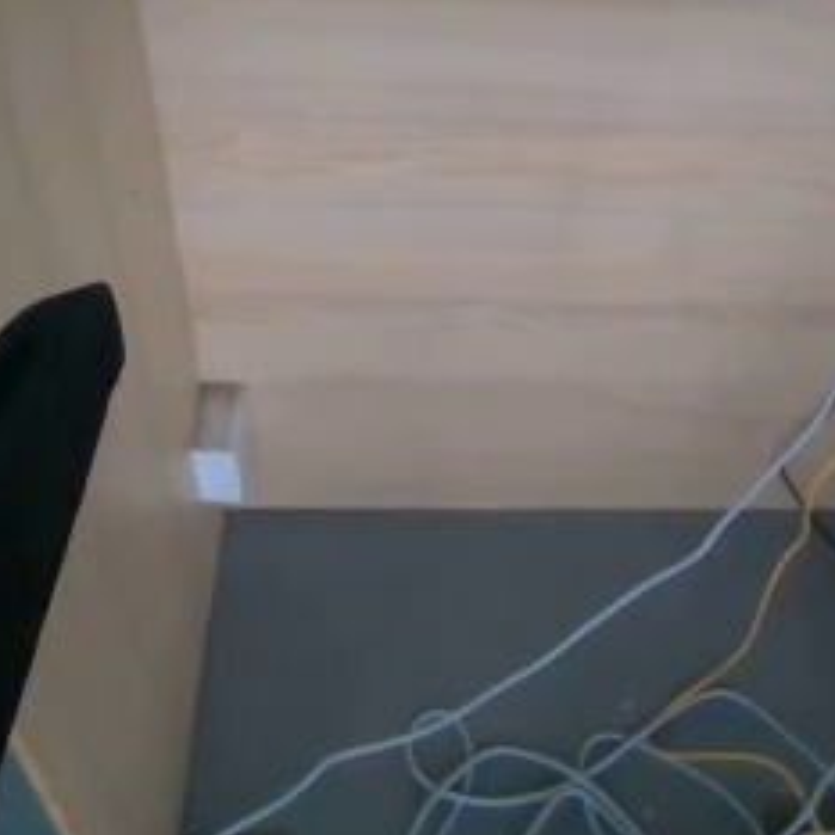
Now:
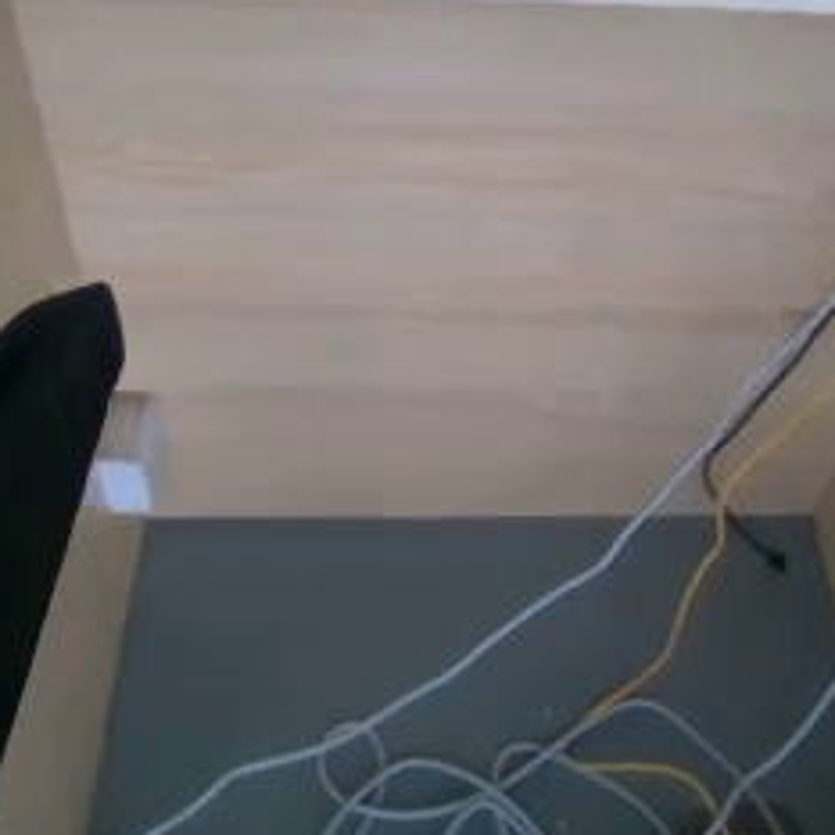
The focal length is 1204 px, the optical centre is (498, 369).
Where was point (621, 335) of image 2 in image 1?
[711, 328]
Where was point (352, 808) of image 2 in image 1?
[443, 795]
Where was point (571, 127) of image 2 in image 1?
[677, 121]
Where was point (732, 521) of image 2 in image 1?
[813, 514]
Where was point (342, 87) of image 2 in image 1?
[455, 80]
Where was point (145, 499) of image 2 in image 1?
[236, 489]
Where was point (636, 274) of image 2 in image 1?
[730, 267]
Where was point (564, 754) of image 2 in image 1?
[648, 743]
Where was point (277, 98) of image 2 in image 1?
[391, 91]
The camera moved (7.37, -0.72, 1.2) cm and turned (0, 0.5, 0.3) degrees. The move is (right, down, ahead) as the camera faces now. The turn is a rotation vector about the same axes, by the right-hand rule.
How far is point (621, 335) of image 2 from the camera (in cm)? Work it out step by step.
Same point in image 1: (711, 328)
Lens distortion: small
With the camera's turn undone = (711, 328) rotated by (0, -0.5, -0.3) degrees = (700, 327)
Parallax in x = 700 − 621 = 79 px
Pixels from centre = 700 − 498 = 202 px
Depth = (focal length × move right − pixels from centre × move ahead) / parallax = (1204 × 7.37 − 202 × 1.2) / 79 = (8873.48 − 242.4) / 79 = 8631.08 / 79 = 109.3 cm
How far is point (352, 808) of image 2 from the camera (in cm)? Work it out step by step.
Same point in image 1: (443, 795)
Lens distortion: small
With the camera's turn undone = (443, 795) rotated by (0, -0.5, -0.3) degrees = (435, 795)
Parallax in x = 435 − 352 = 83 px
Pixels from centre = 435 − 498 = -63 px
Depth = (focal length × move right − pixels from centre × move ahead) / parallax = (1204 × 7.37 − (-63) × 1.2) / 83 = (8873.48 − (-75.6)) / 83 = 8949.08 / 83 = 107.8 cm
